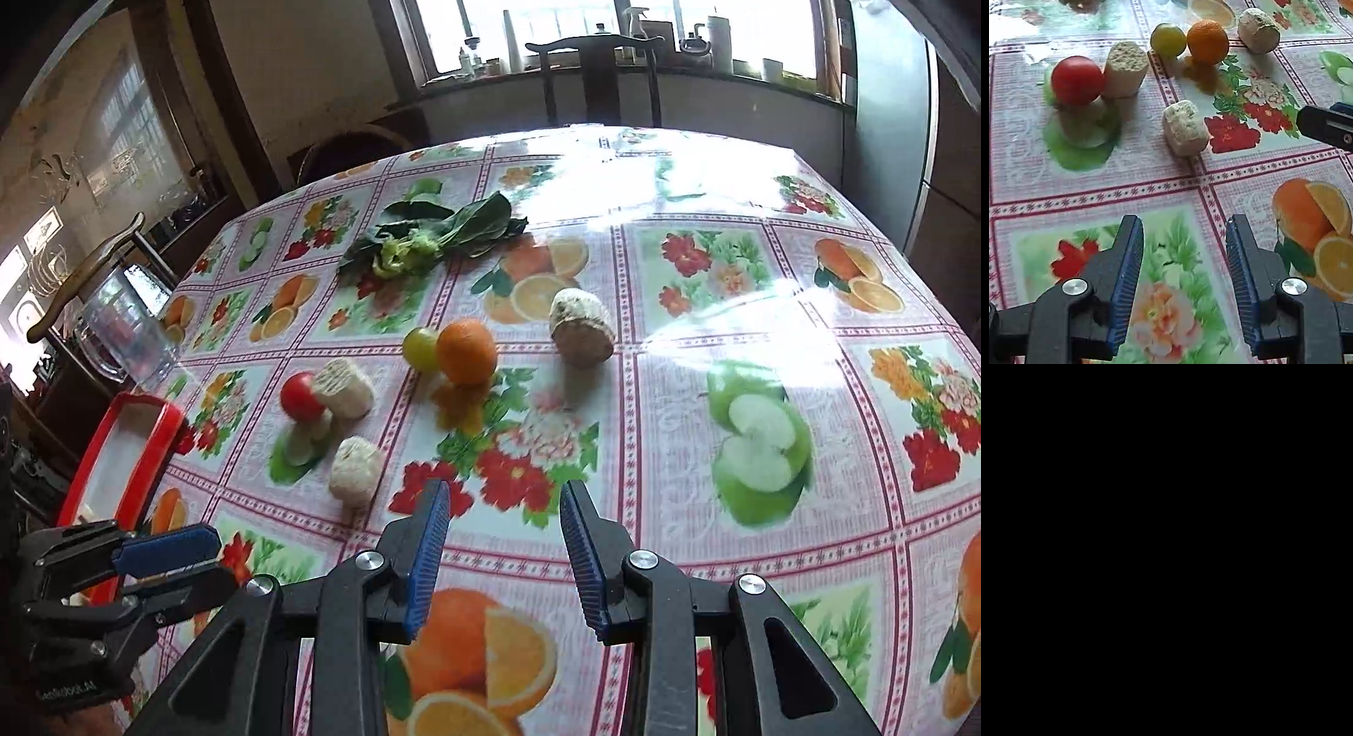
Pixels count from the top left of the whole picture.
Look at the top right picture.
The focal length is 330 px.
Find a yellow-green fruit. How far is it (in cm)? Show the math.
Position in the image: (1167, 39)
Endpoints: (1154, 28), (1180, 53)
Size in pixels = sqrt((1180 - 1154)^2 + (53 - 28)^2) = 36 px
True size: about 2.7 cm
Distance = focal length * true size / size in pixels = 330 * 2.7 / 36 = 24.8 cm
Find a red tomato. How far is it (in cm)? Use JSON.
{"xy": [1075, 80], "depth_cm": 18.2}
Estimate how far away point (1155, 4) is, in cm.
28.2
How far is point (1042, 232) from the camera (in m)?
0.150
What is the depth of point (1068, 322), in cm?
6.6
